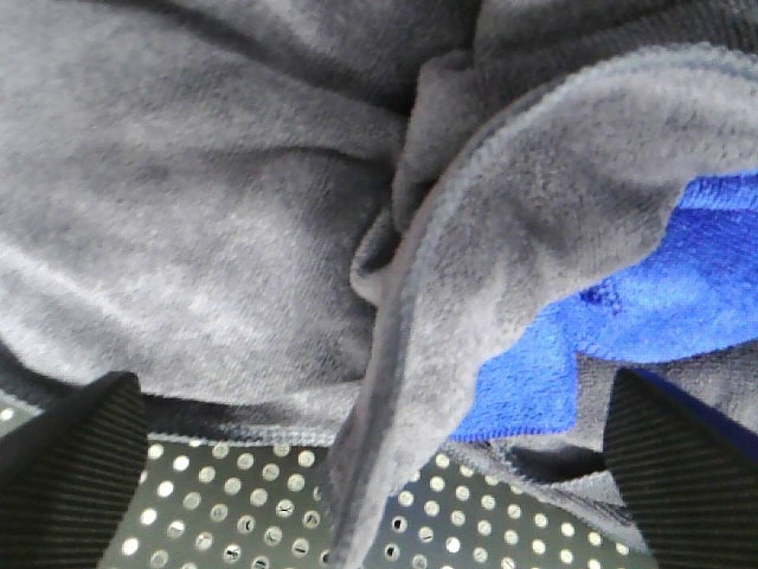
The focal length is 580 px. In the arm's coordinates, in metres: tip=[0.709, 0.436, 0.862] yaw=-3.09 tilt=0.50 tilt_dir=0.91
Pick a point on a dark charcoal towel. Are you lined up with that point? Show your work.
Dark charcoal towel: at (237, 213)
Spot straight below the gripper: (376, 412)
Offset right in the image ≈ -0.049 m
Offset up in the image ≈ 0.013 m
Image right, in the arm's axes = (cos(yaw), sin(yaw)) = (cos(-3.09), sin(-3.09)) = (-0.999, -0.052)
Image up, in the arm's axes = (-sin(yaw), cos(yaw)) = (0.052, -0.999)
Move = offset right × image right + offset up × image up = -0.049 × (-0.999, -0.052) + 0.013 × (0.052, -0.999) = (0.050, -0.010) m
Goal = tip + move = (0.709, 0.436) + (0.050, -0.010) = (0.759, 0.426) m
Distance to move = √(0.050² + (-0.010)²) = 0.051 m
Lined up (within 0.02 m)? 0.051 ≥ 0.02, so no
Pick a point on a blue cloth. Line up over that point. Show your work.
Blue cloth: at (663, 308)
Spot straight below the gripper: (376, 412)
Offset right in the image ≈ 0.060 m
Offset up in the image ≈ -0.010 m (measured parallel to the ground, though from here the point appears above the landing spot)
Image right, in the arm's axes = (cos(yaw), sin(yaw)) = (cos(-3.09), sin(-3.09)) = (-0.999, -0.052)
Image up, in the arm's axes = (-sin(yaw), cos(yaw)) = (0.052, -0.999)
Move = offset right × image right + offset up × image up = 0.060 × (-0.999, -0.052) + (-0.010) × (0.052, -0.999) = (-0.060, 0.007) m
Goal = tip + move = (0.709, 0.436) + (-0.060, 0.007) = (0.649, 0.443) m
Distance to move = √((-0.060)² + 0.007²) = 0.060 m
Lined up to begin with (within 0.02 m)? 0.060 ≥ 0.02, so no
